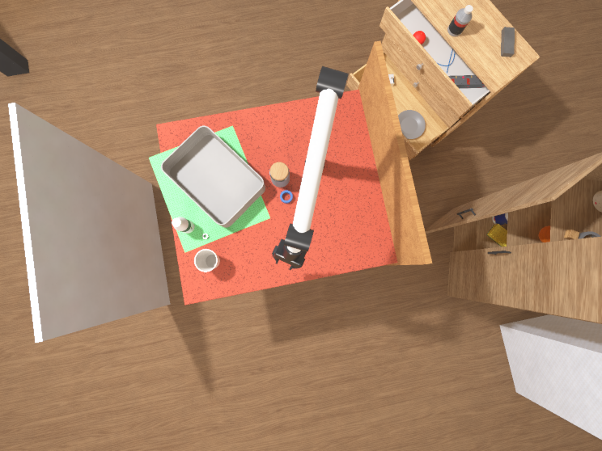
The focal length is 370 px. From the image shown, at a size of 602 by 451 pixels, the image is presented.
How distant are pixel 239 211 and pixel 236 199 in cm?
9.6

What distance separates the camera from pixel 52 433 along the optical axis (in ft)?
6.685

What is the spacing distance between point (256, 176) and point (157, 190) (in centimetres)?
105.9

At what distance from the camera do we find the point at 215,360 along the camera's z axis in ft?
6.883

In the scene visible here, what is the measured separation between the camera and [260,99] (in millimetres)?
2282

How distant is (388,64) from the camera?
2144mm

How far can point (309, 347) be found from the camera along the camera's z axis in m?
2.116

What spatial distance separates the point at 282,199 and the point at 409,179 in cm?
47.9

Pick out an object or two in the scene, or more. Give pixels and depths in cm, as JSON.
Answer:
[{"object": "bottle", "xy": [183, 225], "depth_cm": 127.4}, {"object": "cup", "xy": [206, 260], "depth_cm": 136.7}, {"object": "bin", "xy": [214, 176], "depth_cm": 140.5}, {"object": "jar", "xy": [279, 174], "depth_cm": 129.9}]

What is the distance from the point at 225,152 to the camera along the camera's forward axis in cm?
141.7

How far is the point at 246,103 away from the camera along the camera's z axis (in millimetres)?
2277

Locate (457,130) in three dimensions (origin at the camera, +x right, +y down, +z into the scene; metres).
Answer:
(0.975, -0.592, 2.283)

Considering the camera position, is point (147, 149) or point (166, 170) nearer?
point (166, 170)

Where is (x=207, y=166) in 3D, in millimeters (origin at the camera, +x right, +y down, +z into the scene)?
(-356, -227, 1409)

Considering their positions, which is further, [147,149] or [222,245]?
[147,149]

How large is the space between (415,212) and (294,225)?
1.374ft

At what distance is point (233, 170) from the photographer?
4.622 feet

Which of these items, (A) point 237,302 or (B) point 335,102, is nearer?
(B) point 335,102
